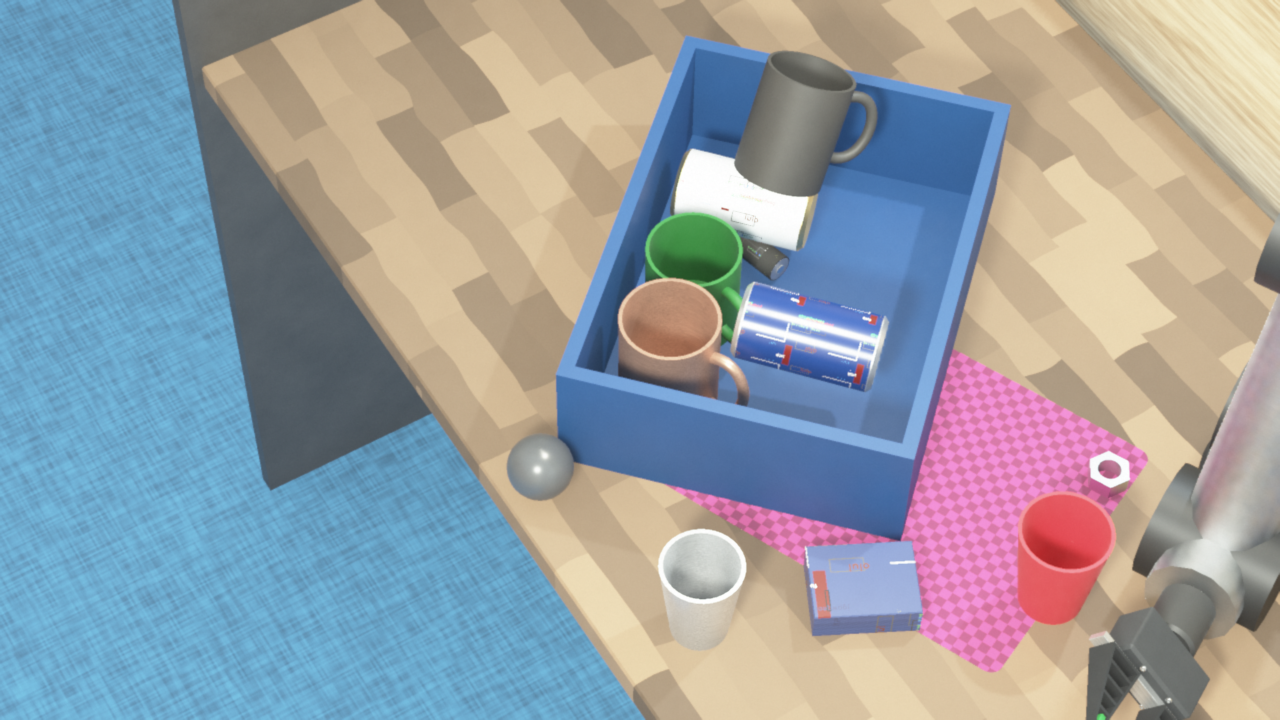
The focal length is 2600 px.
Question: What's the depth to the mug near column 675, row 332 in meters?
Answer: 2.2 m

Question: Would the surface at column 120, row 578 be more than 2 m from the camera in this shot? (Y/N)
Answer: Y

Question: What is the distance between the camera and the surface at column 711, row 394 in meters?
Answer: 2.2 m

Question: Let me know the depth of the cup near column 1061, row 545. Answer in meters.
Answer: 2.1 m

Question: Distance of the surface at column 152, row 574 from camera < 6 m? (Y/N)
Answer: Y

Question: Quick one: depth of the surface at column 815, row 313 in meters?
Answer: 2.2 m

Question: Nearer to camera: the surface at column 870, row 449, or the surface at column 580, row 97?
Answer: the surface at column 870, row 449

